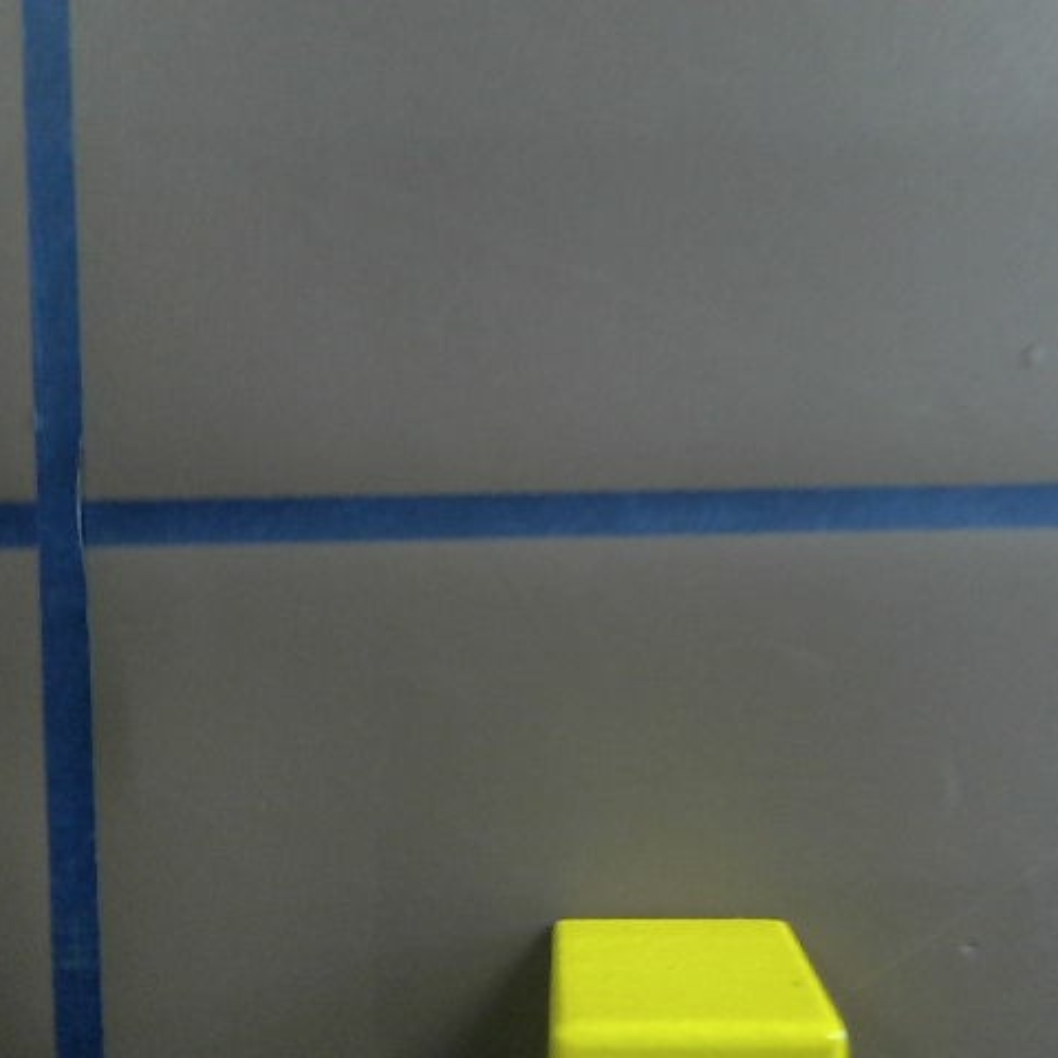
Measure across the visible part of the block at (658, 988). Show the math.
True span ≈ 4.5 cm
Edges: (552, 988), (823, 988)
Span in the image = 823 - 552 = 271 px
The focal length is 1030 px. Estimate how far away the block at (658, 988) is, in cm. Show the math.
Depth = focal length · true span / span in the image = 1030 · 4.5 / 271 = 17.1 cm
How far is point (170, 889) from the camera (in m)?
0.197
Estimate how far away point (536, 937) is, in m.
0.201
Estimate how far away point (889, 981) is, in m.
0.205
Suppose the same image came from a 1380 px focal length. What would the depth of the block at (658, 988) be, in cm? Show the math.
Depth = focal length · true span / span in the image = 1380 · 4.5 / 271 = 22.9 cm
